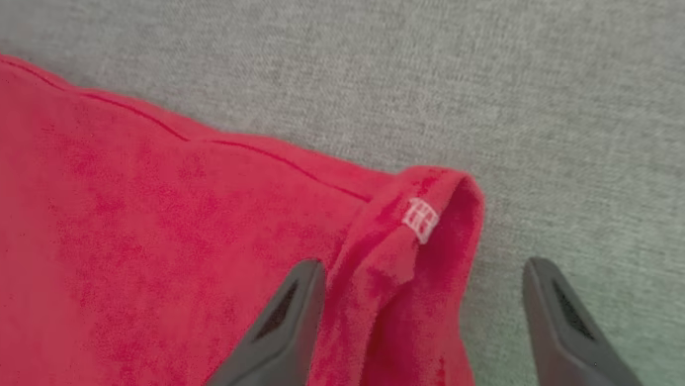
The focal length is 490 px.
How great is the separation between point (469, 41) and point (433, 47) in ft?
0.034

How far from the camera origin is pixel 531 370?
0.372 ft

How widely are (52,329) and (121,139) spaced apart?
53 mm

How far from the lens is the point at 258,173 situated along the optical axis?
132 mm

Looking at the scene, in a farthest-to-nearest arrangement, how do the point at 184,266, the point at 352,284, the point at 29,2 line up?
the point at 29,2
the point at 184,266
the point at 352,284

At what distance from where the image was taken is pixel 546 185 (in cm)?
12.2

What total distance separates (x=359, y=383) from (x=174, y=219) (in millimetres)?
66

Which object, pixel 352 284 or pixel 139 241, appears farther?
pixel 139 241

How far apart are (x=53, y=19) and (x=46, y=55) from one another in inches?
0.55

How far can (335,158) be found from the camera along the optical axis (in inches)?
5.14

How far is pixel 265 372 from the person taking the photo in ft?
0.255

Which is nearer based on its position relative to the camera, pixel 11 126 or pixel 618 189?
pixel 618 189

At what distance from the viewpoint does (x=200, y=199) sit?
13.6 cm

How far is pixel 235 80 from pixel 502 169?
0.082 m

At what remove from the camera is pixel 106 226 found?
0.142 meters

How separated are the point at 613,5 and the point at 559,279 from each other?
8.8 cm

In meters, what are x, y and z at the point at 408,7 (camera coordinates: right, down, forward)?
(0.020, -0.055, 0.145)

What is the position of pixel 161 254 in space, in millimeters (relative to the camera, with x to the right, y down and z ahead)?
(-47, 16, 136)

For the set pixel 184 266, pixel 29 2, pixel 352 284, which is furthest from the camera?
pixel 29 2

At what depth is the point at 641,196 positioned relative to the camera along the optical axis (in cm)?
11.6

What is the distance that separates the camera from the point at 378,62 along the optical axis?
14.2 centimetres

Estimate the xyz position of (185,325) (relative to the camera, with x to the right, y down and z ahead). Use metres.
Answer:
(-0.039, 0.033, 0.129)
